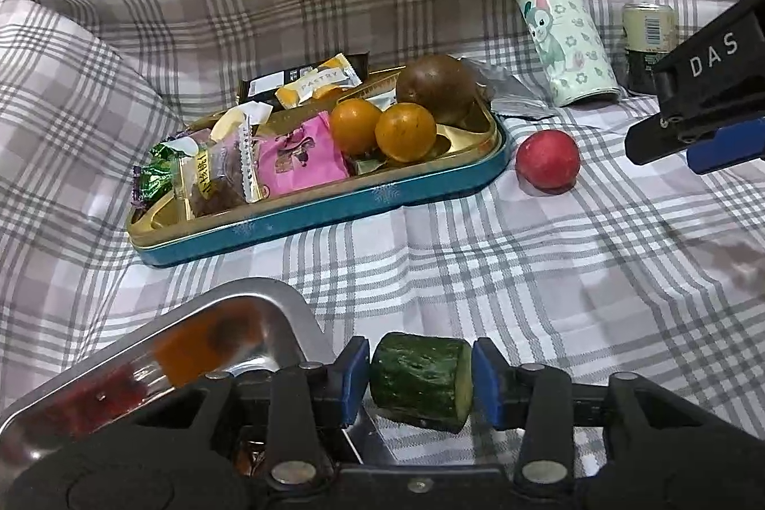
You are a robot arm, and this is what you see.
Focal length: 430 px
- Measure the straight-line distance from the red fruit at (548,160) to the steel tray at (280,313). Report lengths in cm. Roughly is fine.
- Around 18 centimetres.
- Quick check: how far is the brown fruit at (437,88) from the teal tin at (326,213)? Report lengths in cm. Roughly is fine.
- I get 12 centimetres.
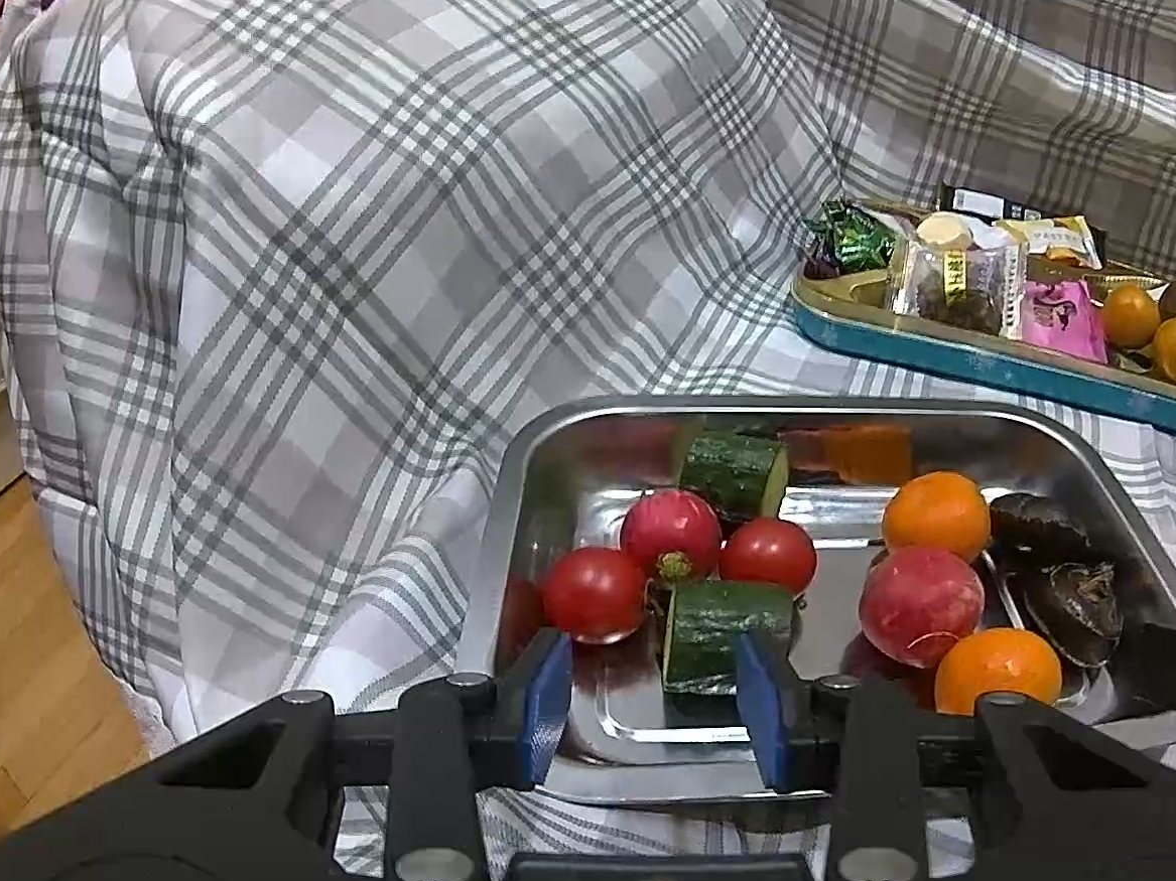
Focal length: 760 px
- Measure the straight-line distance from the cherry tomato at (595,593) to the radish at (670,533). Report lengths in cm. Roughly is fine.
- Around 3 centimetres.
